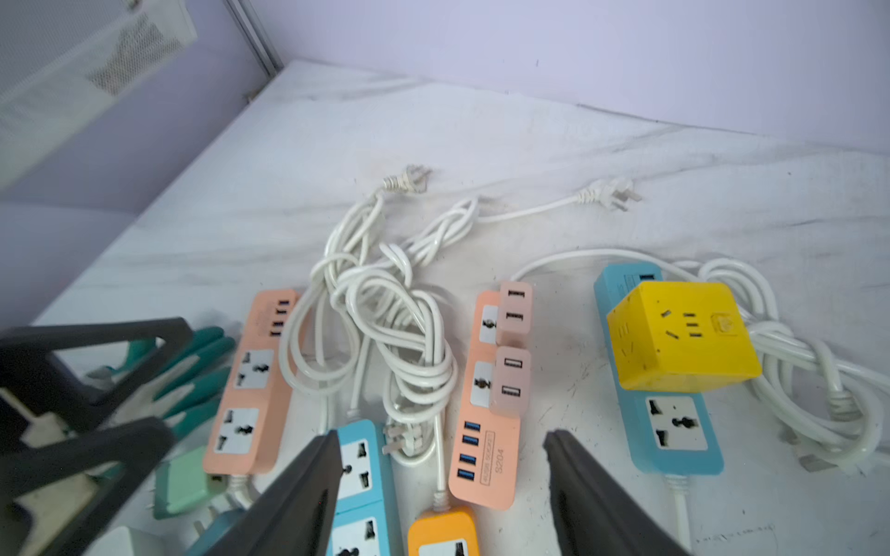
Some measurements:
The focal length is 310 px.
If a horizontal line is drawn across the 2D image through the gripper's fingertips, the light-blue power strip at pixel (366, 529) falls below it.
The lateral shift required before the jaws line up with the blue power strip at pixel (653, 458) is 15.2 centimeters to the right.
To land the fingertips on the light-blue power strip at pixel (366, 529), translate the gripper 5.5 centimeters to the left, 17.1 centimeters down and 6.3 centimeters forward.
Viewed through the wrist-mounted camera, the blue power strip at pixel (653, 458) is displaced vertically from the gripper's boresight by 12.3 centimeters down.
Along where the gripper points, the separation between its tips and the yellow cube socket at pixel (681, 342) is 9.9 centimeters.
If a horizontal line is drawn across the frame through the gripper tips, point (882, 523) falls below it.
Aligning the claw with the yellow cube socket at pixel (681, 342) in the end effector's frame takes 15.4 centimeters to the right and 3.9 centimeters down.
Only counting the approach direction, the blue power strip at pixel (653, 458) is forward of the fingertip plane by 8.3 centimeters.
